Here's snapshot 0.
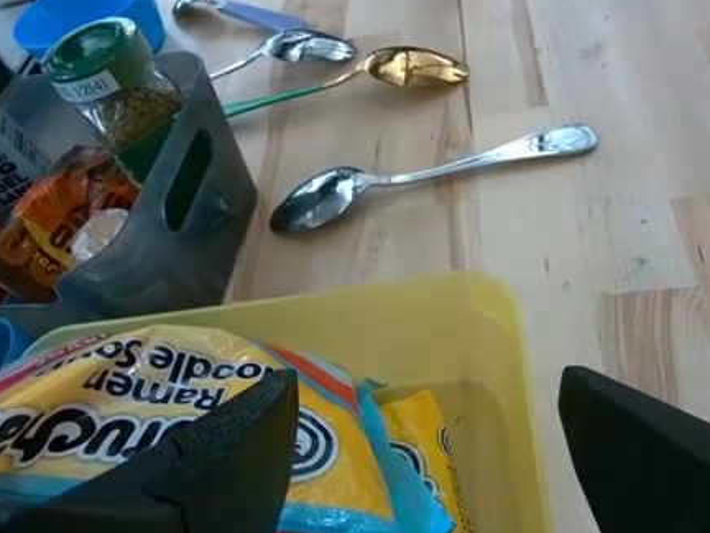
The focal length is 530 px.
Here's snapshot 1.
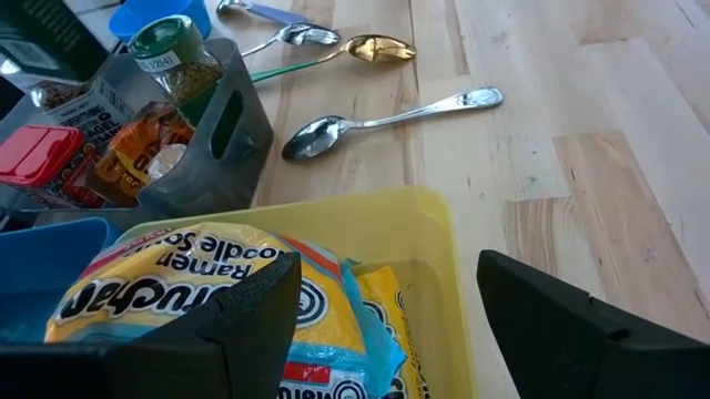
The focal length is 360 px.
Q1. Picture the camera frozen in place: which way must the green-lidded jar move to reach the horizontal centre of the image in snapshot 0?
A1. right

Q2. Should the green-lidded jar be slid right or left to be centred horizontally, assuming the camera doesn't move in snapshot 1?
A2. right

